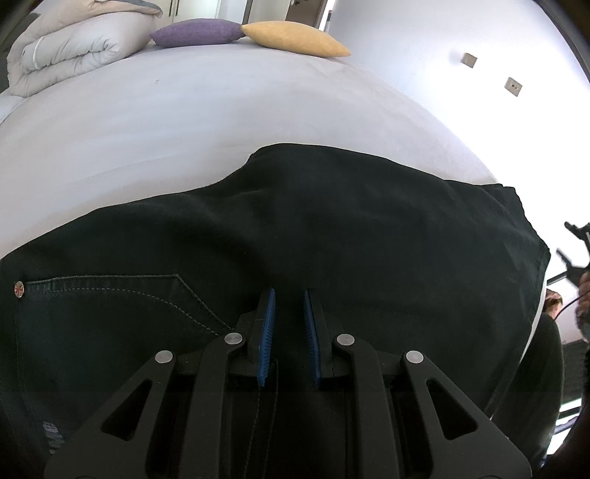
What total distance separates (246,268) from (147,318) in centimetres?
6.1

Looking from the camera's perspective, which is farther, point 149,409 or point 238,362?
point 238,362

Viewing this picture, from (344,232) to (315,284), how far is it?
0.04 metres

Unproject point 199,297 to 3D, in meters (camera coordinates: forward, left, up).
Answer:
(0.106, 0.047, -0.027)

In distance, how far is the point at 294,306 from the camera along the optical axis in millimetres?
114

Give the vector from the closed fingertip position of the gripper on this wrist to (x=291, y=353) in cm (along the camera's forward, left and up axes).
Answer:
(-2.8, 0.0, -1.9)

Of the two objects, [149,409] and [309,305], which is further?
[309,305]

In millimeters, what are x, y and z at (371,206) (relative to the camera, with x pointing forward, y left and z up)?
(164, -61, 29)

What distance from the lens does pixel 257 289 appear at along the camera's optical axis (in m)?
0.12

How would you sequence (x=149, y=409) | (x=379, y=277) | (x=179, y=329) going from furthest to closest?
(x=379, y=277), (x=179, y=329), (x=149, y=409)

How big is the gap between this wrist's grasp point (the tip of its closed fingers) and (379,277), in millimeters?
58

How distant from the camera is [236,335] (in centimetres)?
7.5

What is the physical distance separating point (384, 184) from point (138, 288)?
19.9 centimetres

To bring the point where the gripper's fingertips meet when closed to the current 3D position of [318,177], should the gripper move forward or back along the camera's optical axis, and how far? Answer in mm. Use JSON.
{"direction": "forward", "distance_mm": 34}

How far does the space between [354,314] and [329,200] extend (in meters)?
0.08

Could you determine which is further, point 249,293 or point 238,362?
point 249,293

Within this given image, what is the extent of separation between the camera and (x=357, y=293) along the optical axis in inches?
4.97

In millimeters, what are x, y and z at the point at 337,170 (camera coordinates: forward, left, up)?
(176, -38, 60)

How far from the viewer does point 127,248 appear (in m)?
0.11

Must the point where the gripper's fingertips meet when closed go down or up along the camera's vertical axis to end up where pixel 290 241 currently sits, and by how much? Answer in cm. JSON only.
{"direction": "up", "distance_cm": 3.6}

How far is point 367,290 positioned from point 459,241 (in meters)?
0.13

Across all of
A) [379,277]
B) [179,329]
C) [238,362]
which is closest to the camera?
[238,362]

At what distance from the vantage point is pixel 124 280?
0.327 ft

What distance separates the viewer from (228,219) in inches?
5.04

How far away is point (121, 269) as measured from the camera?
102 millimetres

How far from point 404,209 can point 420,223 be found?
1.9 cm

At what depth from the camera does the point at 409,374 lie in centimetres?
5.5
